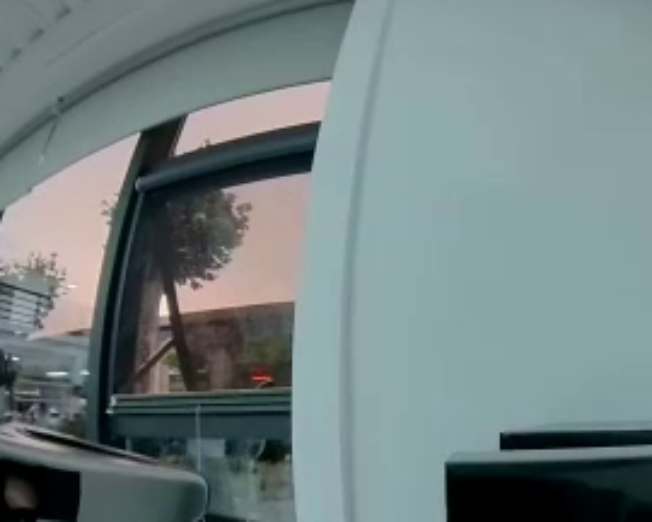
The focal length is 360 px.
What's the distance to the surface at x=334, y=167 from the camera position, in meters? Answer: 0.835
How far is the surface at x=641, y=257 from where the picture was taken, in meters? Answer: 0.493
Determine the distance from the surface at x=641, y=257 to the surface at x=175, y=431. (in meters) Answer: 1.279
